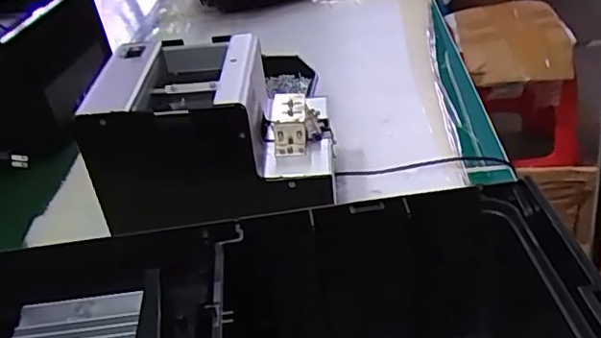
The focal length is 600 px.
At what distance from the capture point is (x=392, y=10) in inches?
35.68

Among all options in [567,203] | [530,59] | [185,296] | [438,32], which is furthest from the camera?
[530,59]

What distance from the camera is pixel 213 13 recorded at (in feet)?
3.16

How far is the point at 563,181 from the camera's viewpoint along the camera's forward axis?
1.13m

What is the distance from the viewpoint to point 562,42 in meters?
1.43

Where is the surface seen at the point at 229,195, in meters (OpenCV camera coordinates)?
(-0.053, 0.020, 0.453)

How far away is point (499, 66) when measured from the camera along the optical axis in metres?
1.42

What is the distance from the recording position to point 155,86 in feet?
1.56

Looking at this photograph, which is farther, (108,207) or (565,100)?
(565,100)

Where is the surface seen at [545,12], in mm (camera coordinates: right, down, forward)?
(636, -407, 1565)

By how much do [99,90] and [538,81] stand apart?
1164 mm

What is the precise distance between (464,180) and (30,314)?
1.260 feet

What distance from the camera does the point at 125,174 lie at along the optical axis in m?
0.45

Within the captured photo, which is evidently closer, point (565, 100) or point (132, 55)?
point (132, 55)

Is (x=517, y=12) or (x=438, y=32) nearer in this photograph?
(x=438, y=32)

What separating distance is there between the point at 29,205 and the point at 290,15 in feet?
1.56

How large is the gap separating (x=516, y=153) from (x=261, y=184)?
5.253ft

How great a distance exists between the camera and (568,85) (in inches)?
55.89

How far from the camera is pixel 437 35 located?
2.710 ft

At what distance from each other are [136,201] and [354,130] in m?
0.25

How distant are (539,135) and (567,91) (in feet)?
1.55

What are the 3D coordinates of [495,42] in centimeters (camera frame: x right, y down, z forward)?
(47.5, -30.7, 146.8)

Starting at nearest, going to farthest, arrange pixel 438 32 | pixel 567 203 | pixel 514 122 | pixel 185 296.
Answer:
1. pixel 185 296
2. pixel 438 32
3. pixel 567 203
4. pixel 514 122
